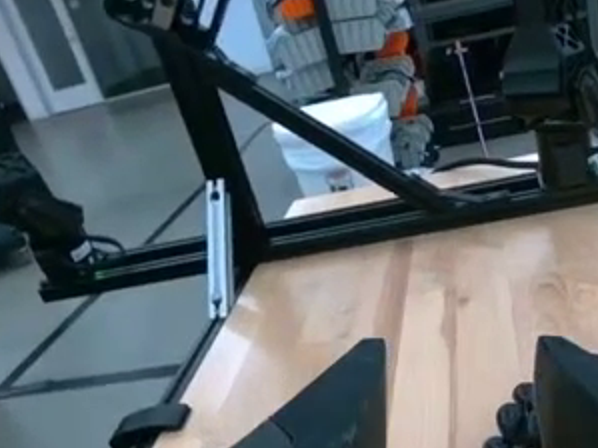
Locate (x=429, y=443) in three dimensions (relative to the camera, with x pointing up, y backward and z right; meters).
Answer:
(-0.140, -0.400, 0.083)

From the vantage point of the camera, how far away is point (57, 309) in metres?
3.10

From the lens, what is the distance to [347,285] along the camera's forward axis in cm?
63.3

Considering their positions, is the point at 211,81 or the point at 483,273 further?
the point at 211,81

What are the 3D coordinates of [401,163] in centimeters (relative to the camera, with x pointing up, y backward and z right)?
(26.5, -280.8, 45.4)

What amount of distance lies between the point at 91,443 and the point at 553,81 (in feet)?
6.08

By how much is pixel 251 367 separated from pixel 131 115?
539.1 centimetres

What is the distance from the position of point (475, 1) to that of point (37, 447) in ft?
9.34

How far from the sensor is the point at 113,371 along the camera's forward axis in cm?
239.7

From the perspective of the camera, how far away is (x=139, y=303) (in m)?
2.90

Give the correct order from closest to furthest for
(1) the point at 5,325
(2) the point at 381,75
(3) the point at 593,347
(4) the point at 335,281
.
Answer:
(3) the point at 593,347, (4) the point at 335,281, (2) the point at 381,75, (1) the point at 5,325

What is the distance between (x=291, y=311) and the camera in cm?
62.1

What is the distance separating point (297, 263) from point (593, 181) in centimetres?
32.6

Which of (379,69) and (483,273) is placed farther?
(379,69)

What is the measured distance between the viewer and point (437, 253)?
25.02 inches

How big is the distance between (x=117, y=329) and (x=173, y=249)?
2043mm

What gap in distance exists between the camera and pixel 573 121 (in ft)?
2.01

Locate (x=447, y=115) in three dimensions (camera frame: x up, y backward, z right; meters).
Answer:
(0.576, -3.372, 0.790)

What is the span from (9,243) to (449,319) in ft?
12.24

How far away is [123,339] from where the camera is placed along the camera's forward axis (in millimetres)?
2614

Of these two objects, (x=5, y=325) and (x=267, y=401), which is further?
(x=5, y=325)

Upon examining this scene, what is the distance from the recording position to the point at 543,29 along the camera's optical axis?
596 millimetres

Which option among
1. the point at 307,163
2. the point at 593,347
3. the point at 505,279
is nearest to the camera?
the point at 593,347
